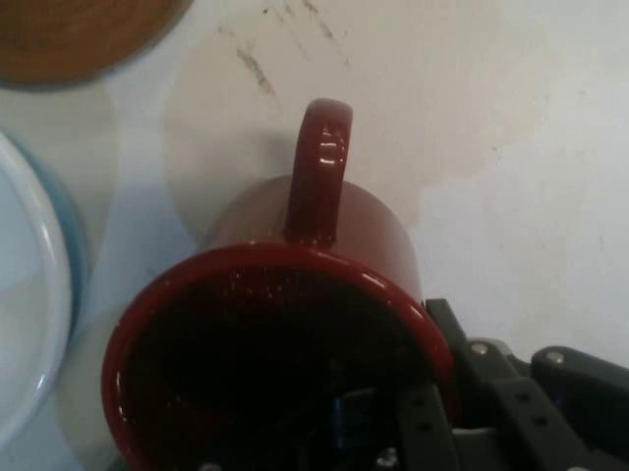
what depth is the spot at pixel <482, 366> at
It's roughly 5 in from the lens.

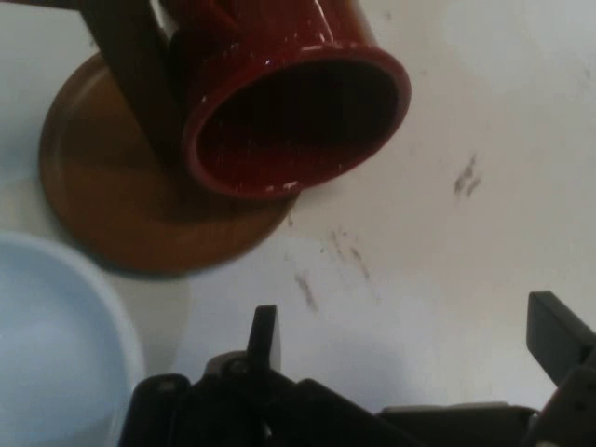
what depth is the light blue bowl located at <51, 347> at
It's roughly 11 in from the lens.

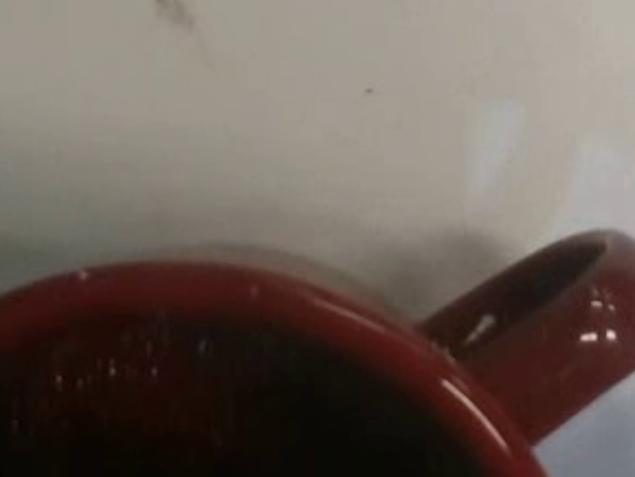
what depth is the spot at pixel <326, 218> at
It's roughly 9 in from the lens.

